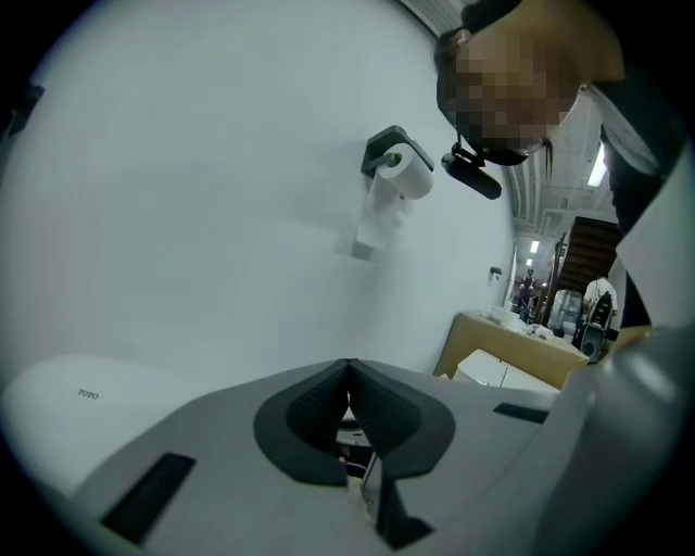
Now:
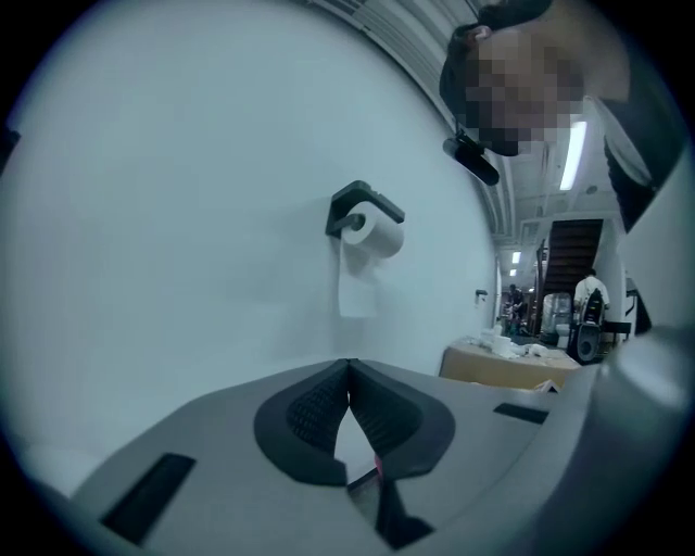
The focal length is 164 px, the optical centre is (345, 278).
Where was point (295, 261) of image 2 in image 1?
[332, 191]
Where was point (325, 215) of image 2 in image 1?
[360, 156]
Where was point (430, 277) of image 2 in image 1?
[450, 238]
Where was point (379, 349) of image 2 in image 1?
[398, 293]
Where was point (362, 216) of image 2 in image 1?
[398, 155]
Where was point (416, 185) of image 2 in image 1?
[444, 146]
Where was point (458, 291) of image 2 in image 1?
[474, 261]
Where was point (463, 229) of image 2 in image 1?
[485, 202]
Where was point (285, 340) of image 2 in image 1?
[317, 264]
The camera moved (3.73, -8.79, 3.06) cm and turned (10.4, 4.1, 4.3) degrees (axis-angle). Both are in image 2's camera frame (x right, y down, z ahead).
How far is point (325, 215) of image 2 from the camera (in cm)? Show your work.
In image 1: (360, 156)
Lens distortion: too large to triangulate
Depth by eye ≈ 36.4 cm
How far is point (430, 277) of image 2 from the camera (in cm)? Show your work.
In image 1: (450, 238)
Lens distortion: too large to triangulate
Depth by eye ≈ 68.3 cm
